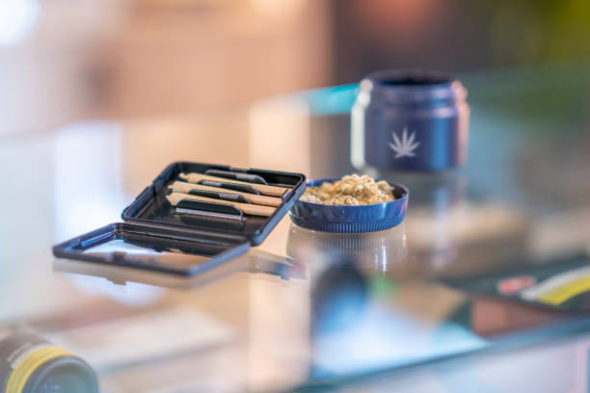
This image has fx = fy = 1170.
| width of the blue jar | 0.067 meters |
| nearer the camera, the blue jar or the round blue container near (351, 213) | the round blue container |
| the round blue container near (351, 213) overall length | 0.055 meters |
